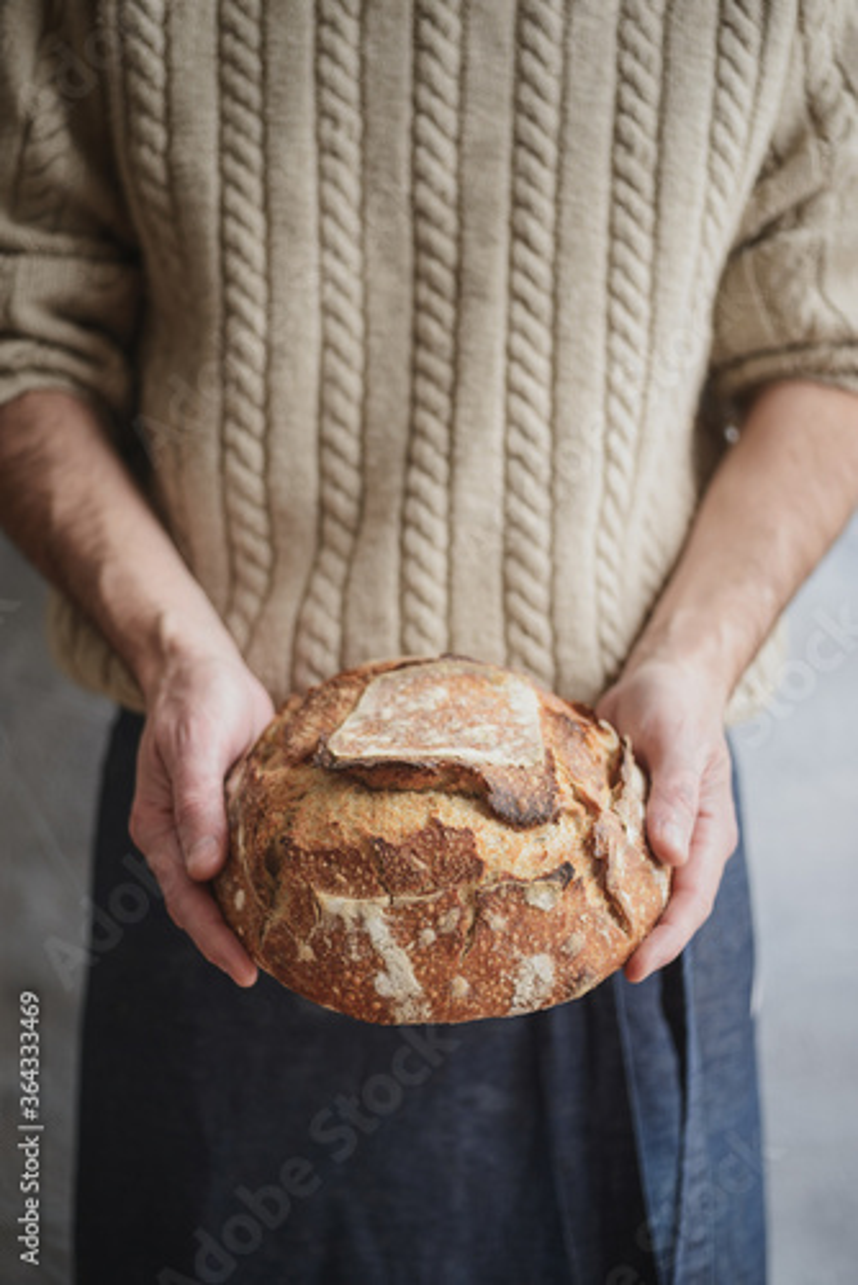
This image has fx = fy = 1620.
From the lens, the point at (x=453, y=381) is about 99.4 cm away.
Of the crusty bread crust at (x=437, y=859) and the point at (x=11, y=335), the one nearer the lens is the crusty bread crust at (x=437, y=859).
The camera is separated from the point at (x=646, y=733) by 90.9 cm.
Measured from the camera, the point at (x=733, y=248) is 102.1 cm away.
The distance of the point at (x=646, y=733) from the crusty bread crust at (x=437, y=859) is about 16.2 cm.
